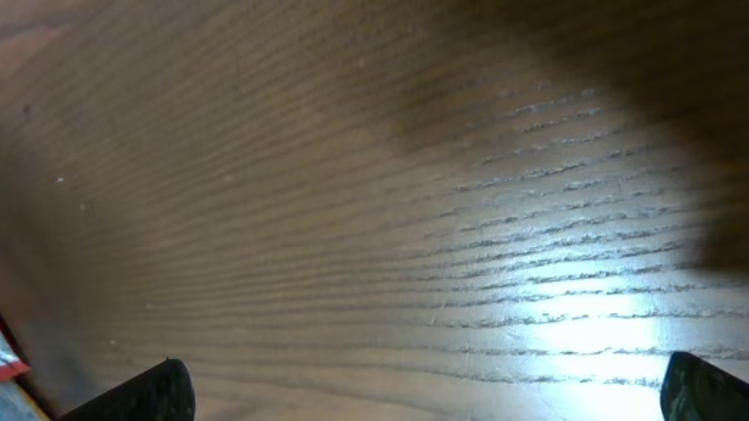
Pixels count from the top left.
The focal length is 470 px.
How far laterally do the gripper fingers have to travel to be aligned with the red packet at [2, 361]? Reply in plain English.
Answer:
287 millimeters left to line up with the red packet at [2, 361].
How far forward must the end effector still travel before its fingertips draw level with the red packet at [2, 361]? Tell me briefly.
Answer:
About 177 millimeters along the axis.
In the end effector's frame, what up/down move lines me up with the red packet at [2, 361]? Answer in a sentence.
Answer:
The up/down offset of the red packet at [2, 361] from the tool axis, in the gripper's own frame, is 144 millimeters down.
